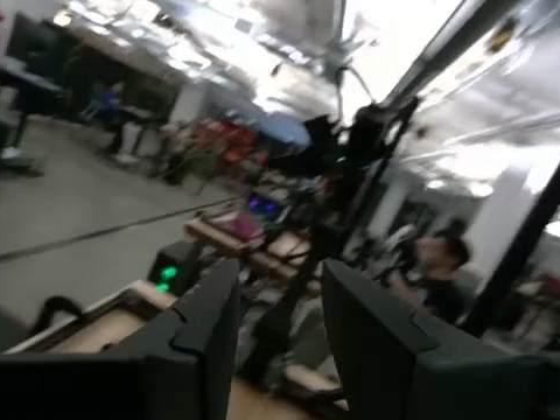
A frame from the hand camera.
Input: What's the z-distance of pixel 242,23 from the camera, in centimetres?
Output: about 545.0 centimetres
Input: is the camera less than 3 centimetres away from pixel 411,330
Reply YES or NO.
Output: NO
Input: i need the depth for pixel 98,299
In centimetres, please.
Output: about 245.9 centimetres
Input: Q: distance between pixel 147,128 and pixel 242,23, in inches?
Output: about 82.4 inches
